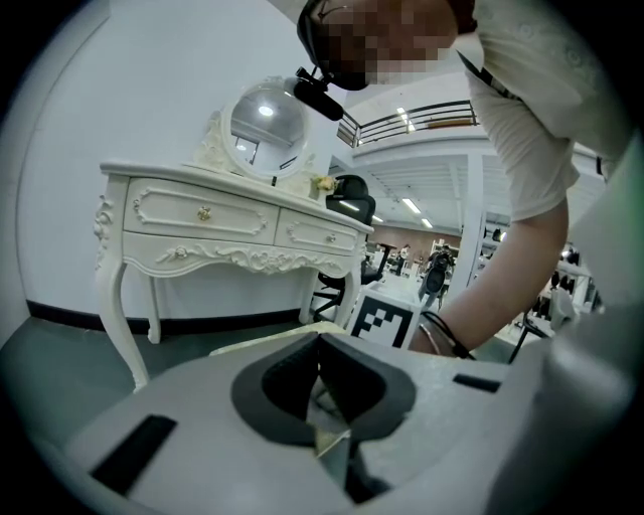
distance the point at <275, 308> to the white dressing table at <232, 229> (centimetres): 76.8
3D distance between the point at <437, 338> and the point at <265, 148> (centimetres): 101.3
